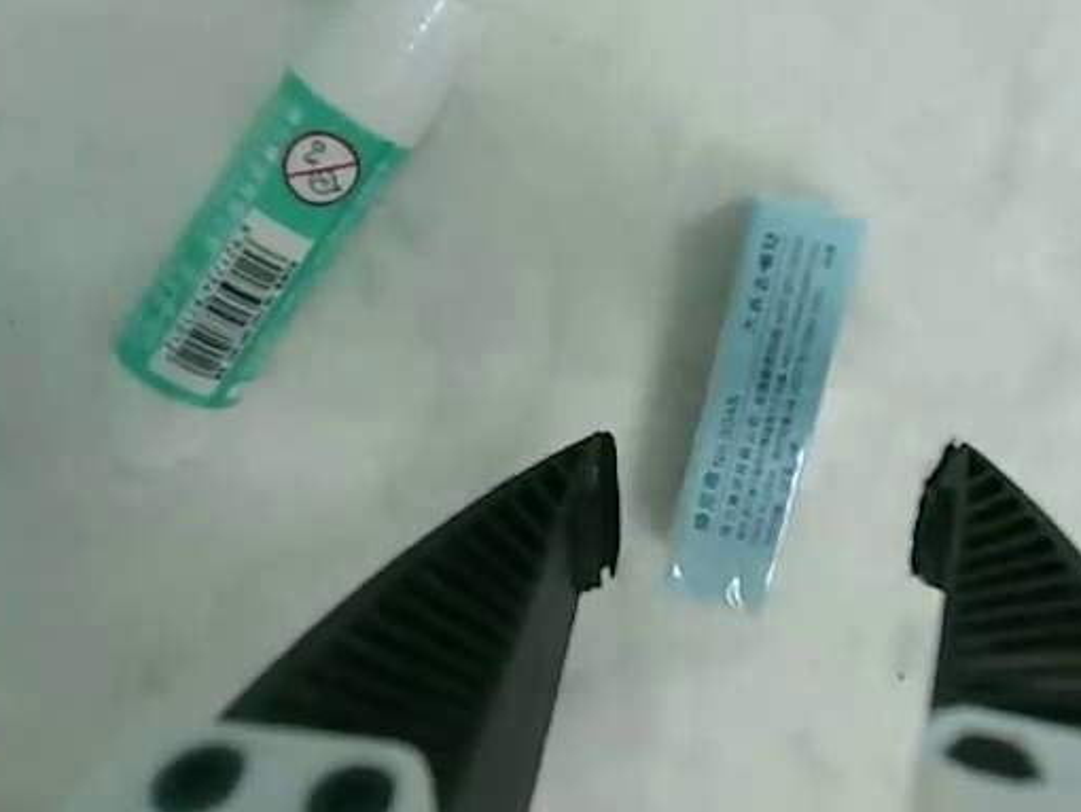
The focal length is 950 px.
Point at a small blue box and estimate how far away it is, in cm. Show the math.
Pixel: (768, 395)
Edges: (714, 601), (812, 202)
Size in the image = √((812 - 714)² + (601 - 202)²) = 411 px
Physical size ≈ 6.0 cm
Distance from the camera = focal length × physical size / size in the image = 950 × 6.0 / 411 = 13.9 cm
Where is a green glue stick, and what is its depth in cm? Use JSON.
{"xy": [272, 193], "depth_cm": 12.6}
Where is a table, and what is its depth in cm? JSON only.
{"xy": [1033, 66], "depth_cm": 13.9}
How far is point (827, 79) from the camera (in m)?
0.140
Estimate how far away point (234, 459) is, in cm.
15.4
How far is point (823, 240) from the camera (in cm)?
13.1
